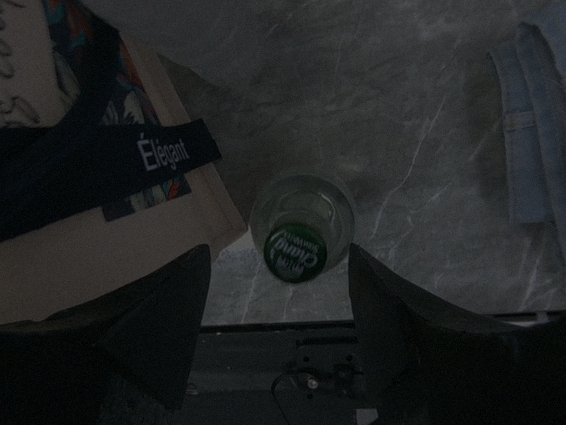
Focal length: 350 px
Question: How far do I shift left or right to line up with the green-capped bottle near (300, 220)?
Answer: 10 mm right

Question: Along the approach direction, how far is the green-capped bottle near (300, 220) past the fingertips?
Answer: 9 mm

